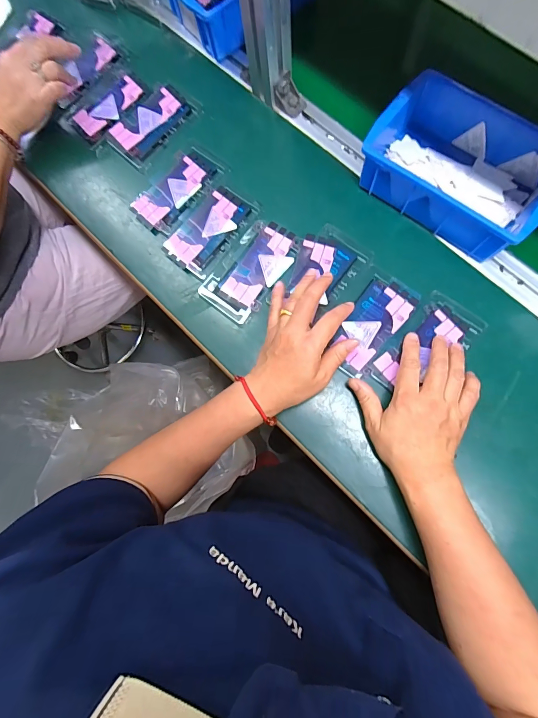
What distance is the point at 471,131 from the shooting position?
16.53 inches

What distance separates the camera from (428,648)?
0.829 feet

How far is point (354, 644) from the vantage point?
0.721 ft

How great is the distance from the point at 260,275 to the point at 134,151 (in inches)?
10.06

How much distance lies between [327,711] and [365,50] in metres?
1.052

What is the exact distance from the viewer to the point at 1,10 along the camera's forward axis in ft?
1.638

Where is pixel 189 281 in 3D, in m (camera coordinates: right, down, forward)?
(-0.100, -0.099, 0.440)

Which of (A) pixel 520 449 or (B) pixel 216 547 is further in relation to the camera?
(A) pixel 520 449

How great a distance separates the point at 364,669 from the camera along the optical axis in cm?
20.6

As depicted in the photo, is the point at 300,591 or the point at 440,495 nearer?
the point at 300,591

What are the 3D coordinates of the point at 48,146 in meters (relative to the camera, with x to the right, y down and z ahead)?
(-0.319, -0.308, 0.501)

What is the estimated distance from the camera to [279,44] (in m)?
0.412

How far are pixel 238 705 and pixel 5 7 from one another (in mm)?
828

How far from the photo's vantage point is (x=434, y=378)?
0.356 metres

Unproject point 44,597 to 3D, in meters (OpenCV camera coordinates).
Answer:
(-0.101, 0.107, 0.155)

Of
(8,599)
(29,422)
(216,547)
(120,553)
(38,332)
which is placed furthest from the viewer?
(29,422)

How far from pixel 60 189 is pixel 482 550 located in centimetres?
65.3

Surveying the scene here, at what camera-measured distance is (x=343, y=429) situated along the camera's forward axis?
0.400 metres

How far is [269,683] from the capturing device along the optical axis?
148 mm

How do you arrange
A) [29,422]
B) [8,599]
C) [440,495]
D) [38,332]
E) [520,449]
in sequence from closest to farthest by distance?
[8,599] → [440,495] → [520,449] → [38,332] → [29,422]

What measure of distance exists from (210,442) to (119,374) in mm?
408

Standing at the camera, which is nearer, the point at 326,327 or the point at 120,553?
the point at 120,553

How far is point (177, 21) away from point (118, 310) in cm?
47.8
